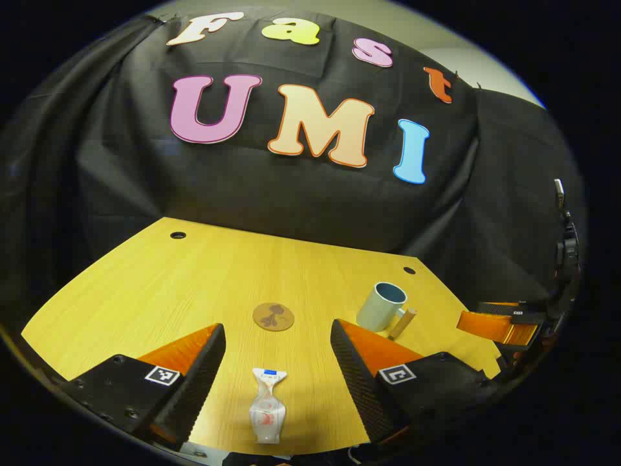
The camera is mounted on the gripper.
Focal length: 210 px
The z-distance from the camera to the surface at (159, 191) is 22.8 inches.
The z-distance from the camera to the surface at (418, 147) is 26.6 inches.
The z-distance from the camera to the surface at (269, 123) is 22.3 inches.
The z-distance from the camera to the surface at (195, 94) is 17.5 inches.
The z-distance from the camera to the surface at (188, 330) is 10.4 inches.
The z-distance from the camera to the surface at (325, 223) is 29.8 inches.
